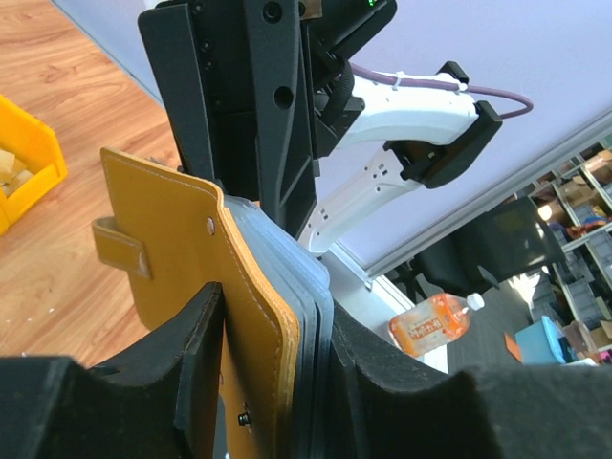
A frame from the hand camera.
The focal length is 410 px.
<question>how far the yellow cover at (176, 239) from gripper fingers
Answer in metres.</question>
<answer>0.043 metres</answer>
